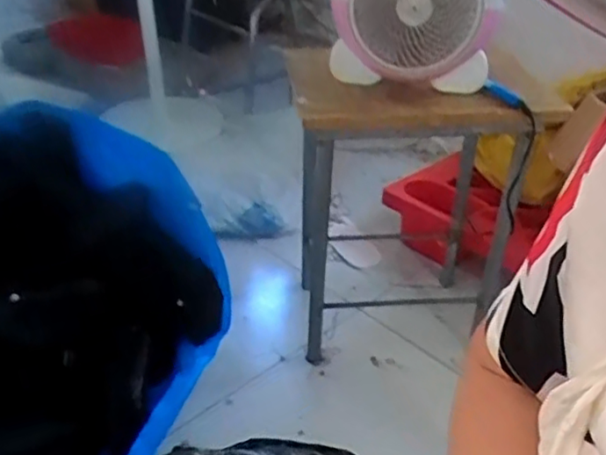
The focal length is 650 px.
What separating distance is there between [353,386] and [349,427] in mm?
74

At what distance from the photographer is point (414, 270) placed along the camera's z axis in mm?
1476

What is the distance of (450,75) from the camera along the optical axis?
1.00m

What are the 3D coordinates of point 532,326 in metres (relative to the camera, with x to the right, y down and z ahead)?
(0.129, 0.055, 0.365)

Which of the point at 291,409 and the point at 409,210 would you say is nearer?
the point at 291,409

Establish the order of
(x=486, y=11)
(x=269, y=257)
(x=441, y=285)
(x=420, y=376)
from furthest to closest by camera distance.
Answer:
(x=269, y=257), (x=441, y=285), (x=420, y=376), (x=486, y=11)

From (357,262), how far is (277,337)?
11.00 inches

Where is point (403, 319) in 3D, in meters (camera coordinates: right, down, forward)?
(0.202, 0.185, 1.309)

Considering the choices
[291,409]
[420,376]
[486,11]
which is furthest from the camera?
[420,376]

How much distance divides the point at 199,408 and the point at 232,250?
51.6 centimetres

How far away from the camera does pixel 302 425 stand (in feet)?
3.61

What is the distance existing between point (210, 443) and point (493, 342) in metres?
0.76

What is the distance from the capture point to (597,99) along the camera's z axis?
1.29 m

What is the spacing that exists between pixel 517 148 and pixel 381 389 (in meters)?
0.49

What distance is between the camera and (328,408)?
114.2cm

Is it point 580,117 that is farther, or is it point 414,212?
point 414,212

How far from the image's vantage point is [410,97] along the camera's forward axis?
101.4cm

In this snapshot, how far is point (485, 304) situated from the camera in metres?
1.20

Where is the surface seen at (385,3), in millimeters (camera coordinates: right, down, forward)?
(124, -336, 972)

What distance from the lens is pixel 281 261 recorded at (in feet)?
5.13

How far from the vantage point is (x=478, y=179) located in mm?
1469

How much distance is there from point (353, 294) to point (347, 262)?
2.89 inches

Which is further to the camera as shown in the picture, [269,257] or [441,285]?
[269,257]
